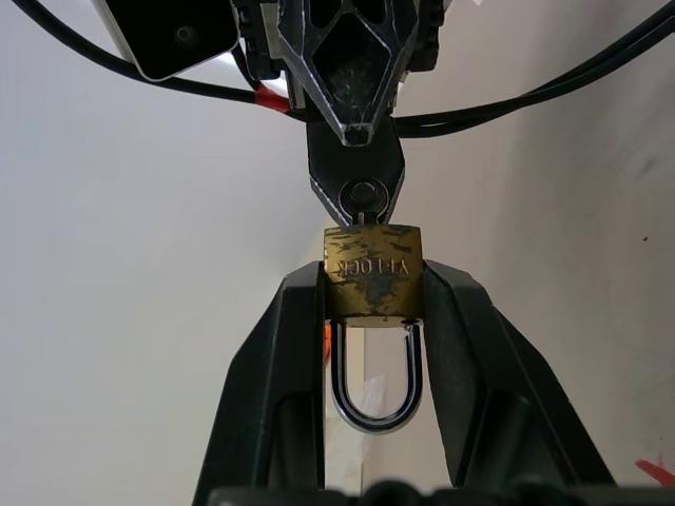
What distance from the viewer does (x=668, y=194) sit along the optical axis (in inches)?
6.47

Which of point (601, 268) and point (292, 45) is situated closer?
point (292, 45)

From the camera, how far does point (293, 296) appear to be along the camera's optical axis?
7.9 centimetres

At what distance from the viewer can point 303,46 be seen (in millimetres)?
81

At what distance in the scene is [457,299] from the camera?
0.08 meters

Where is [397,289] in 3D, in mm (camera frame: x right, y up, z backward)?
(13, -8, -92)

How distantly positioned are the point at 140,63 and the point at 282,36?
8.1 centimetres

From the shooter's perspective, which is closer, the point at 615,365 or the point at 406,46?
the point at 406,46

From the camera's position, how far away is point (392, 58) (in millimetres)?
83

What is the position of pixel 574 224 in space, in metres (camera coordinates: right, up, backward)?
(0.118, 0.015, -0.207)

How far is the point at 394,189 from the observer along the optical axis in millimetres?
110

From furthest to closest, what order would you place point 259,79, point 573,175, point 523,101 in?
1. point 573,175
2. point 523,101
3. point 259,79

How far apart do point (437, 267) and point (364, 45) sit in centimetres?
5.0

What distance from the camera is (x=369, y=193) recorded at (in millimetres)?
107

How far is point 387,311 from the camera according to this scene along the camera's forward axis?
0.09 meters

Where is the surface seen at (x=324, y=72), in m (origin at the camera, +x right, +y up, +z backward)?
(-0.002, 0.036, -0.083)

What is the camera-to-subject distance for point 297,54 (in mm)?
81

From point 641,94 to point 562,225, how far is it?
0.07m

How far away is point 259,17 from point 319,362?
99 millimetres

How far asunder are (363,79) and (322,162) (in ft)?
0.10

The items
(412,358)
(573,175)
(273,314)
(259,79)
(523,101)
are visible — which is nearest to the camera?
(273,314)

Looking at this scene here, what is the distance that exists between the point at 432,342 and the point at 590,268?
137mm

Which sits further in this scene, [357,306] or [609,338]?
[609,338]
